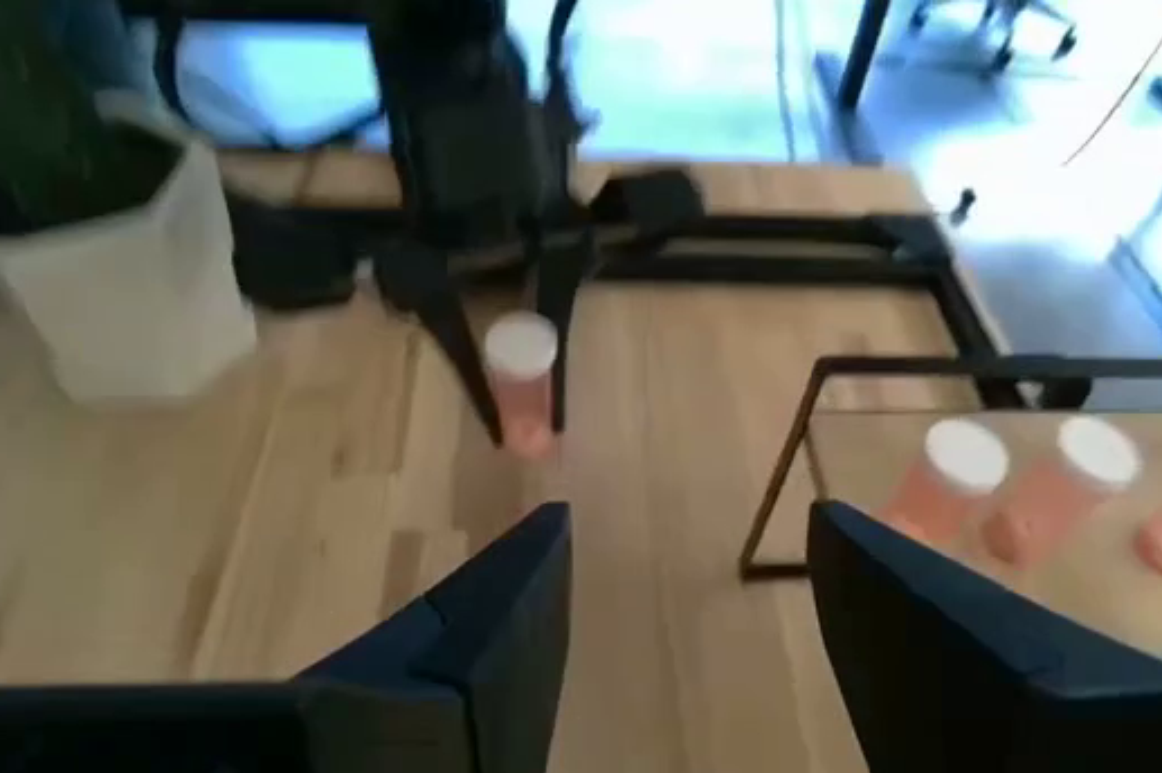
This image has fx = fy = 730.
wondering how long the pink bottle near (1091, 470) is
Probably 2.5 in.
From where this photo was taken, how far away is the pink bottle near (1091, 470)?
That's 9.2 in.
